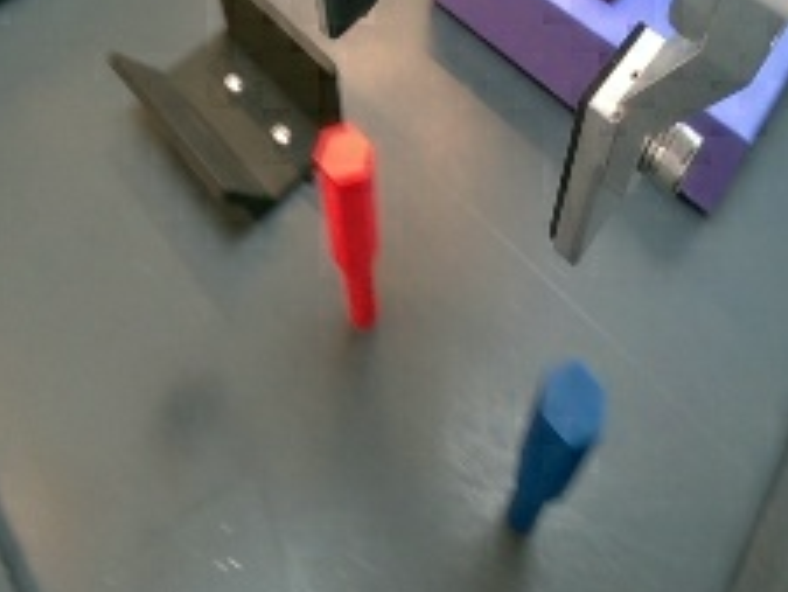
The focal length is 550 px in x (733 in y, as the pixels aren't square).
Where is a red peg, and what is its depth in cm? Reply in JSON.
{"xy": [344, 159], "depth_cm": 21.9}
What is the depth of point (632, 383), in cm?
28.5
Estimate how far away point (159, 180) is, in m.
0.341
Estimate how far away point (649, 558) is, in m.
0.247
